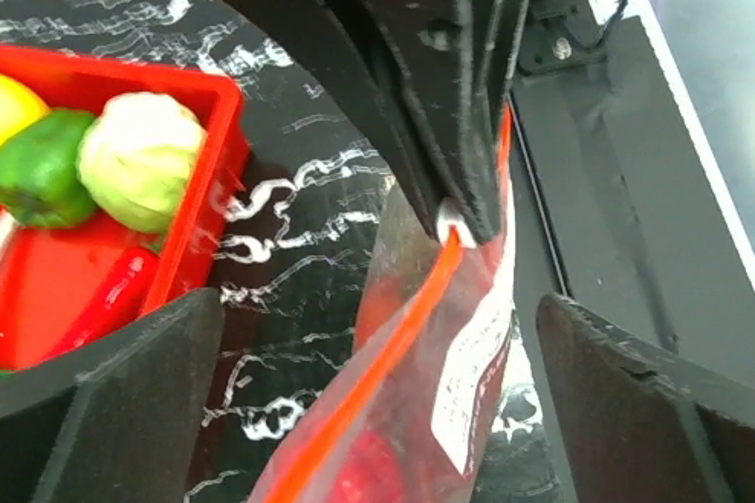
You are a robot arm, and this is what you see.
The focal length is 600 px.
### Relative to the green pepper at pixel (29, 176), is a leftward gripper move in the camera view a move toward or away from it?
Toward

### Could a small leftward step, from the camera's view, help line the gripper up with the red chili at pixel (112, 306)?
Yes

